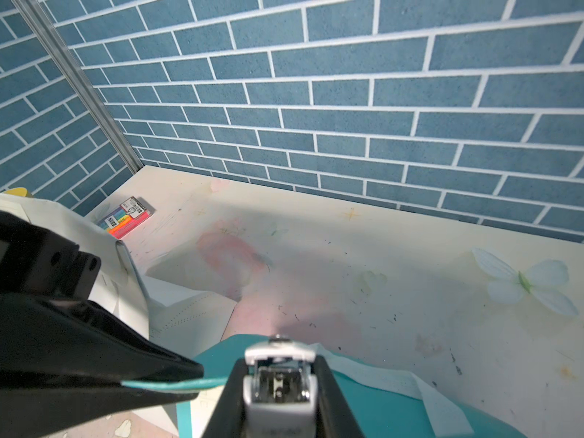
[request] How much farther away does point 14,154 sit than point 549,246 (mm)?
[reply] 145 mm
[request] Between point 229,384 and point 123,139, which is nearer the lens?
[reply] Point 229,384
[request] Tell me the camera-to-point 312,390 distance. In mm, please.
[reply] 68 mm
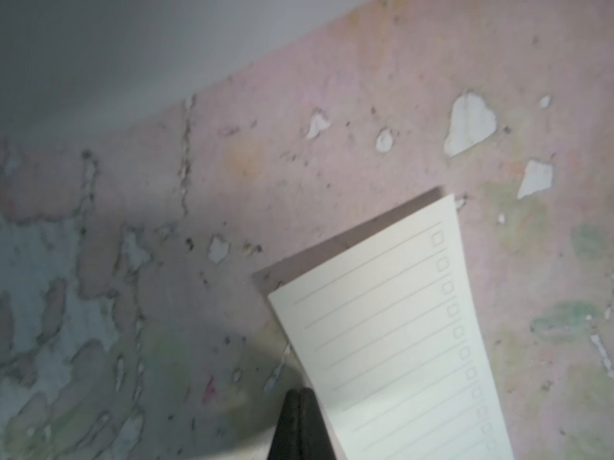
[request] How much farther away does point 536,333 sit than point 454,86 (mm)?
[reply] 22 mm
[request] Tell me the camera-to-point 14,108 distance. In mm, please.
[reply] 68 mm
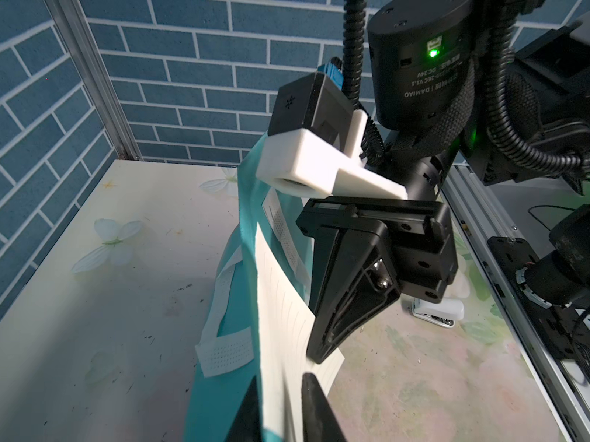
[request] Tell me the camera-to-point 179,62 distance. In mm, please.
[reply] 453 mm
